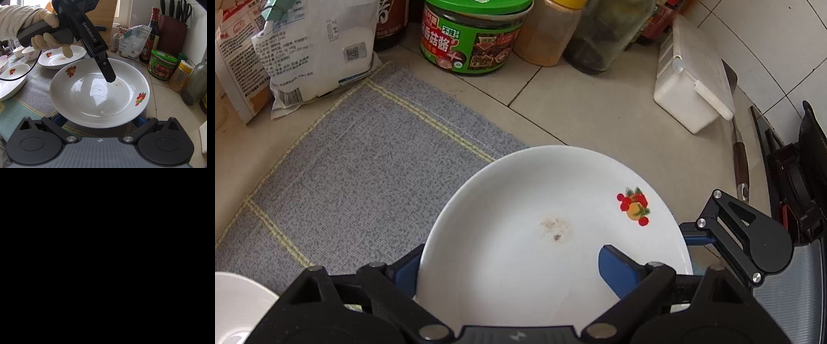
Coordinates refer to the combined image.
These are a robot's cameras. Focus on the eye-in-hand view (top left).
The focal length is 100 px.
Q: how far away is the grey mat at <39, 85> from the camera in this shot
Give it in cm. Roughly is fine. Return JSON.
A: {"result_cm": 23}
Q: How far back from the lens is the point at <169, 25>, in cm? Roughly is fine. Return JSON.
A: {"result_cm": 23}
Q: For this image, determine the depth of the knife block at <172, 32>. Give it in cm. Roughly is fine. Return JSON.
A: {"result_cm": 24}
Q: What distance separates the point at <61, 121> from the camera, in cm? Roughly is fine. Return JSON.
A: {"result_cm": 11}
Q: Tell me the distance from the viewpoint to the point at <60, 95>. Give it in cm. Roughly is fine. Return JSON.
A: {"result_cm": 15}
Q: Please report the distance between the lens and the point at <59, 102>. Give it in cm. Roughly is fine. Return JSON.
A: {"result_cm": 13}
